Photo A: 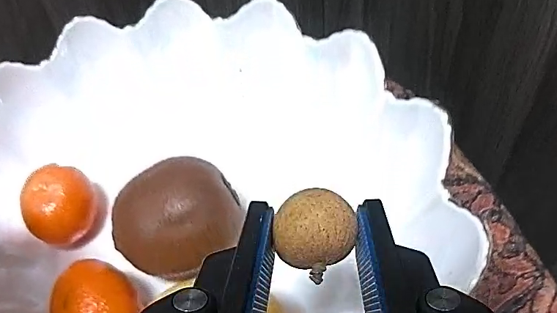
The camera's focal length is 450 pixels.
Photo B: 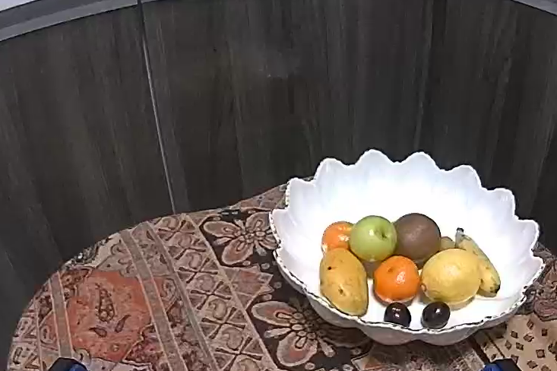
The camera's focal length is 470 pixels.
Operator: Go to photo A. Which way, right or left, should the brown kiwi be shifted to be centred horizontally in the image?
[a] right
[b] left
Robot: a
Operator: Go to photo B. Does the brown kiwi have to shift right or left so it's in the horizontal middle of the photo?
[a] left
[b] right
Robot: a
